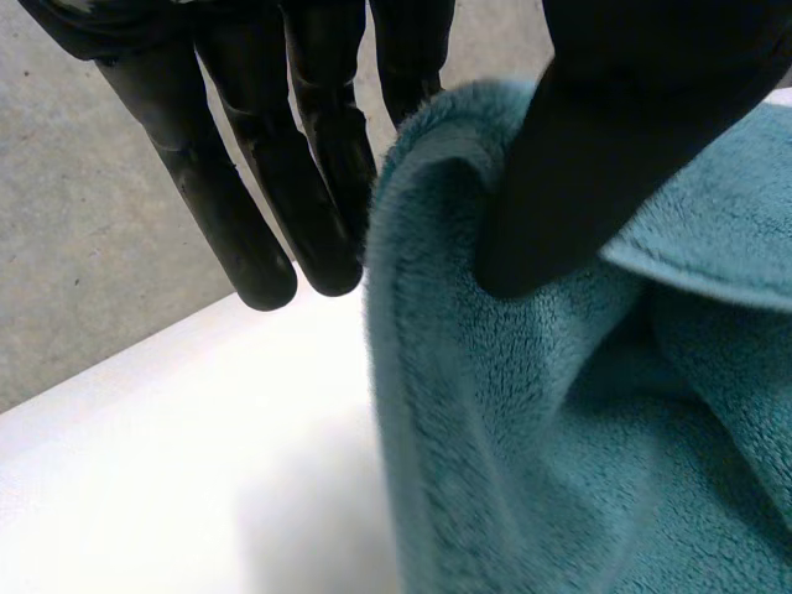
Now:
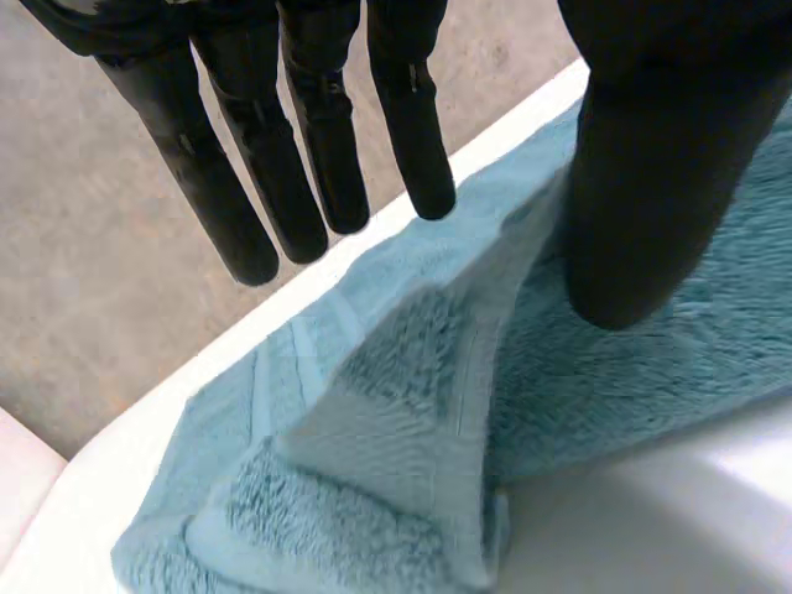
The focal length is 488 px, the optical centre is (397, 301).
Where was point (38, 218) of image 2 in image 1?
out of view
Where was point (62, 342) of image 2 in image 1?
out of view
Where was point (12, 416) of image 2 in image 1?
out of view
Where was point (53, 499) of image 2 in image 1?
out of view
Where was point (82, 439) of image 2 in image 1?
out of view
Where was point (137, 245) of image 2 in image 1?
out of view
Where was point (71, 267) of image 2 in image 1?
out of view
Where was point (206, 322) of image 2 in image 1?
[3, 388]
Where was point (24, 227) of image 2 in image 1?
out of view
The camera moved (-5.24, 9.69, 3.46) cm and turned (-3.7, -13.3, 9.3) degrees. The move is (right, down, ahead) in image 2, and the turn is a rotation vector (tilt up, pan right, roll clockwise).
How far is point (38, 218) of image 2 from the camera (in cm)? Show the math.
In image 1: out of view, so can't triangulate
Depth ≈ 54.1 cm
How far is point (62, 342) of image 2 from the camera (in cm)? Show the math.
In image 1: out of view, so can't triangulate
Depth ≈ 57.2 cm
